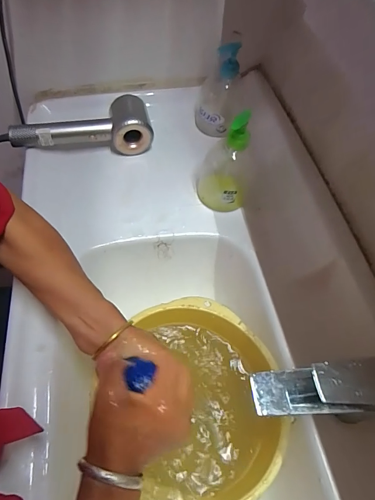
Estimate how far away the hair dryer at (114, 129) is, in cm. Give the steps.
Endpoints: (11, 145), (146, 107)
True size ≈ 26.2 cm
Size in pixels = √((146 − 11)² + (145 − 107)²) = 140 px
Focal length ≈ 330 px
Distance = focal length × true size / size in pixels = 330 × 26.2 / 140 = 61.8 cm
